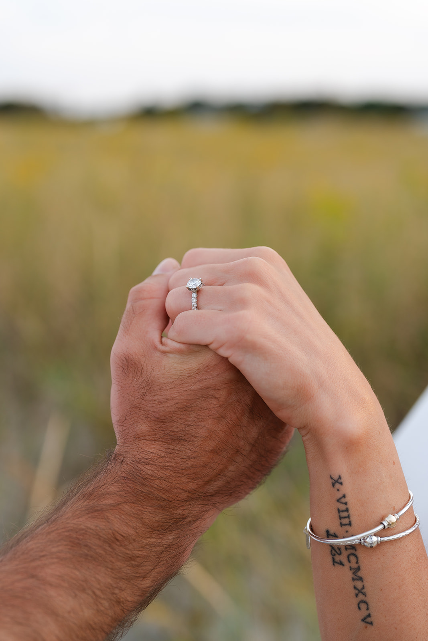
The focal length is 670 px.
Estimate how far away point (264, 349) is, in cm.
36.8
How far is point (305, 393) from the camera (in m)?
0.366
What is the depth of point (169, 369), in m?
0.410
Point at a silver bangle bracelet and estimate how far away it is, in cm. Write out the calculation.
Pixel: (368, 535)
Edges: (306, 545), (419, 519)
Span in the image = √((419 − 306)² + (545 − 519)²) = 116 px
Physical span ≈ 6.2 cm
Depth = focal length × physical span / span in the image = 670 × 6.2 / 116 = 35.8 cm
